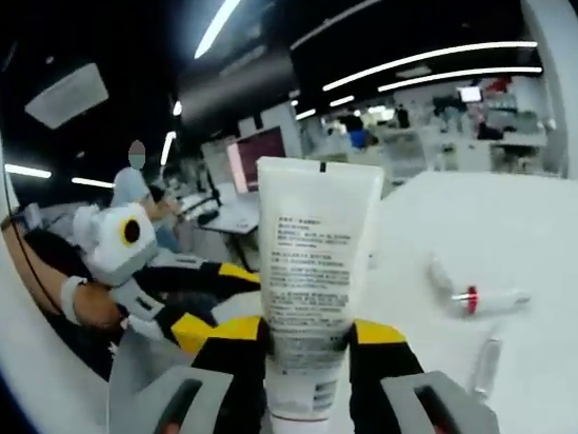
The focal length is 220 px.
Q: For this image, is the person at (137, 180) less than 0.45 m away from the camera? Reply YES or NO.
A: NO.
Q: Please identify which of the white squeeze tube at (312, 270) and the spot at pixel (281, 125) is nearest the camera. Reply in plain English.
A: The white squeeze tube at (312, 270), it seems.
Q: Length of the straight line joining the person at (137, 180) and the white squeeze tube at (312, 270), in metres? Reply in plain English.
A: About 1.254 m, straight-line.
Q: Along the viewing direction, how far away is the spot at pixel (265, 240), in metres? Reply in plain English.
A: Somewhere near 0.098 m.
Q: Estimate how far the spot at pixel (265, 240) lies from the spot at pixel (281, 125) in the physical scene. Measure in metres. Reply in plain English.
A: Close to 0.646 m.
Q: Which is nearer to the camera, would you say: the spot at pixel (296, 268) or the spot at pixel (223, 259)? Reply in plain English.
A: That's the spot at pixel (296, 268).
